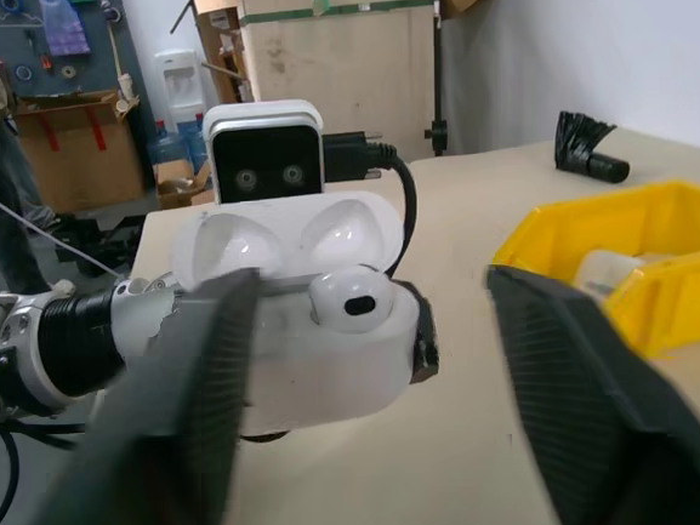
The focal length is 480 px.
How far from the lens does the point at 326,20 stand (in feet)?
3.416

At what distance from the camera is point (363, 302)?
0.112 metres

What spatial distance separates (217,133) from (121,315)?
0.393 ft

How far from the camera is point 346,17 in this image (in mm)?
1051

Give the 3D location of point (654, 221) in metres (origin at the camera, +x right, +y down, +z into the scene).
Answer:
(0.276, -0.037, 0.430)

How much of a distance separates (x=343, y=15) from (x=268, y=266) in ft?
3.524

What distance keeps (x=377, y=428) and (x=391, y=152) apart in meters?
0.178

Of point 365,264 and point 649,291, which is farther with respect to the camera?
point 649,291

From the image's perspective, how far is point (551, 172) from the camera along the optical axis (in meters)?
0.723

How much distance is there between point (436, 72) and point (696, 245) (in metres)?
0.891

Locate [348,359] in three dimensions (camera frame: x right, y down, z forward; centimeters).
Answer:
(0.0, 2.3, 11.5)

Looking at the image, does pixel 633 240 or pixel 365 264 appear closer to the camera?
pixel 365 264

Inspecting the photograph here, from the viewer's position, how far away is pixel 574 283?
40.2 cm

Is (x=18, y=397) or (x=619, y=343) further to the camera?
(x=18, y=397)

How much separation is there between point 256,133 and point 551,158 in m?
0.698

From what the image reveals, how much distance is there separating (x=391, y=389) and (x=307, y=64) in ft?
3.526

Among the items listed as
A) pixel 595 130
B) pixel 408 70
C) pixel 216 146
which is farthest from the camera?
pixel 408 70

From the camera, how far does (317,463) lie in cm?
28.7

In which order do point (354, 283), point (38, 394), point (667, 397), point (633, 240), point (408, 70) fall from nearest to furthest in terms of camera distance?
point (667, 397) < point (354, 283) < point (38, 394) < point (633, 240) < point (408, 70)

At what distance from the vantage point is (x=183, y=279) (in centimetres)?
12.9

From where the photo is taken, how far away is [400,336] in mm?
117

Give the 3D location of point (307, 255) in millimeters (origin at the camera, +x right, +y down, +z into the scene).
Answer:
(-11, -2, 125)

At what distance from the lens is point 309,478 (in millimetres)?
279
